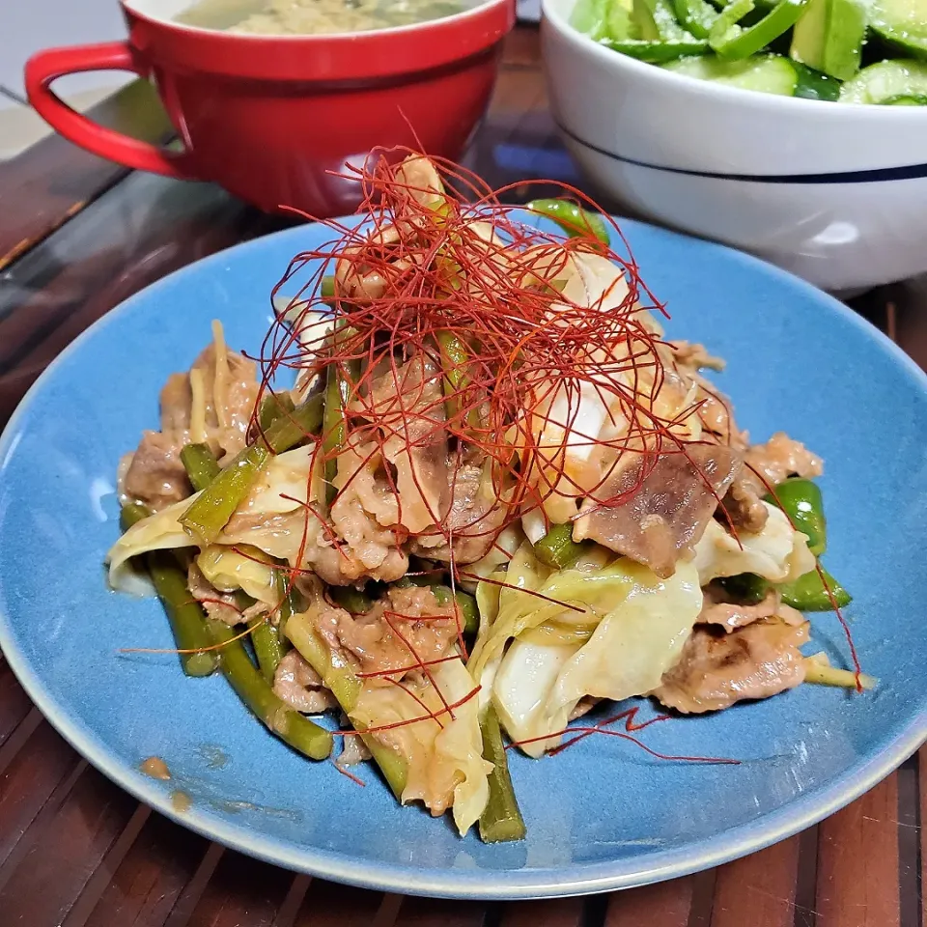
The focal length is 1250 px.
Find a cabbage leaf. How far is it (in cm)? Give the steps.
Position in the image: (602, 657)
Edge pixels: (501, 720), (696, 575)
Size in pixels = sqrt((696 - 501)^2 + (720 - 575)^2) = 243 px
True size: about 5.8 cm
Depth = focal length * true size / size in pixels = 1250 * 5.8 / 243 = 29.8 cm
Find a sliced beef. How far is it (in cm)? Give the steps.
Position in the image: (415, 439)
Edge pixels: (406, 364), (425, 528)
Size in pixels = sqrt((425 - 406)^2 + (528 - 364)^2) = 165 px
True size: about 4.0 cm
Depth = focal length * true size / size in pixels = 1250 * 4.0 / 165 = 30.3 cm
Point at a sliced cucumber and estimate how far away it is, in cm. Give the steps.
Position in the image: (743, 72)
Edge pixels: (662, 65), (797, 78)
Size in pixels = sqrt((797 - 662)^2 + (78 - 65)^2) = 136 px
True size: about 4.2 cm
Depth = focal length * true size / size in pixels = 1250 * 4.2 / 136 = 38.6 cm
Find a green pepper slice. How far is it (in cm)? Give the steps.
Position in the image: (572, 218)
Edge pixels: (531, 201), (610, 239)
Size in pixels = sqrt((610 - 531)^2 + (239 - 201)^2) = 88 px
True size: about 2.7 cm
Depth = focal length * true size / size in pixels = 1250 * 2.7 / 88 = 38.4 cm
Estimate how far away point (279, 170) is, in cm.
42.1
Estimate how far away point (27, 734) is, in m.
0.305
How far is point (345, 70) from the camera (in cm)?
38.5
